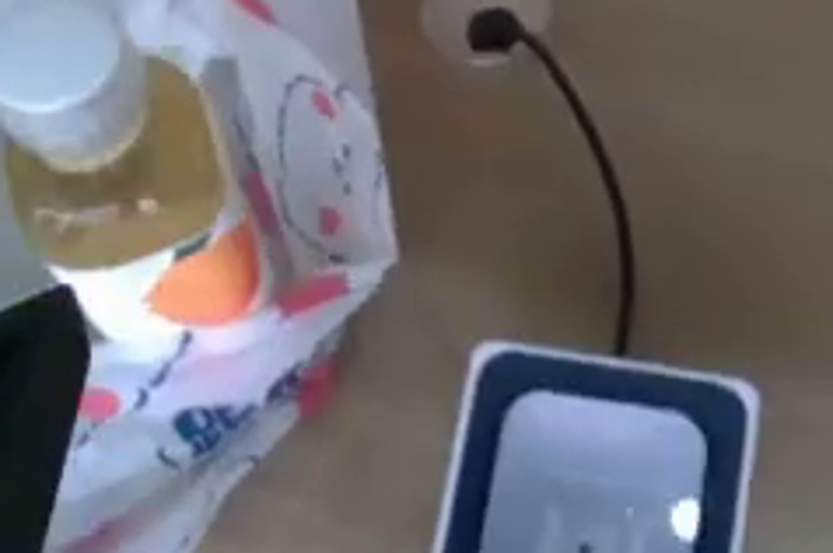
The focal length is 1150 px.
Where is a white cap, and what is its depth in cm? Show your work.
Position in the image: (64, 68)
Edges: (52, 4), (78, 159)
Size in pixels = √((78 - 52)² + (159 - 4)²) = 157 px
True size ≈ 4.0 cm
Distance = focal length × true size / size in pixels = 1150 × 4.0 / 157 = 29.3 cm
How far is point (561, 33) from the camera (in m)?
0.503
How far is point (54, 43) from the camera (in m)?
0.294
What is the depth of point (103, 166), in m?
0.312
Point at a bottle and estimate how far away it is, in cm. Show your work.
Position in the image: (117, 169)
Edges: (14, 209), (218, 135)
Size in pixels = √((218 - 14)² + (209 - 135)²) = 217 px
True size ≈ 6.1 cm
Distance = focal length × true size / size in pixels = 1150 × 6.1 / 217 = 32.3 cm
